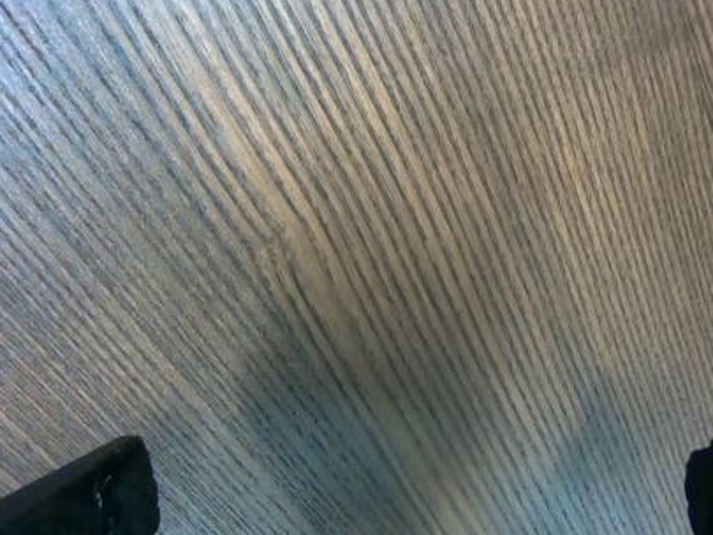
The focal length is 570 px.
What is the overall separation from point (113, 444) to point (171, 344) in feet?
0.103

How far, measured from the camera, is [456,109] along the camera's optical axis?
11.2 centimetres

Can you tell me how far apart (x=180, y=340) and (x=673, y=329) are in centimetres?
11.5

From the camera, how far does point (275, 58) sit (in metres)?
0.107

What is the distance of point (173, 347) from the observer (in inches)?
4.81

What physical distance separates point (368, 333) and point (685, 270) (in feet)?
0.254

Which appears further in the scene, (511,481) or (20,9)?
(511,481)

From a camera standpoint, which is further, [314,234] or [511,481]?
[511,481]

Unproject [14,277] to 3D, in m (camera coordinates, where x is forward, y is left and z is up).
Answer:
(0.115, 0.063, -0.002)

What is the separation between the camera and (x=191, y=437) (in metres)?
0.129

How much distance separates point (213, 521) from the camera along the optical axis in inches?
5.35

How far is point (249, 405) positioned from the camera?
12.8 cm

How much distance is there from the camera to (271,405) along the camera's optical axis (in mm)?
128

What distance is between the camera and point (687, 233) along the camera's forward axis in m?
0.125

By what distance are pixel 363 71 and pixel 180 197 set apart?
0.042m

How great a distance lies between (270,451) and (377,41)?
0.090m

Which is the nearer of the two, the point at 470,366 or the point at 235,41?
the point at 235,41

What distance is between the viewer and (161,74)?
106mm

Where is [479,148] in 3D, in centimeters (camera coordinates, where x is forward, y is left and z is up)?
(11.5, -2.5, 2.4)

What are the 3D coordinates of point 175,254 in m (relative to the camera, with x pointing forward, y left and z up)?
(0.116, 0.035, 0.003)
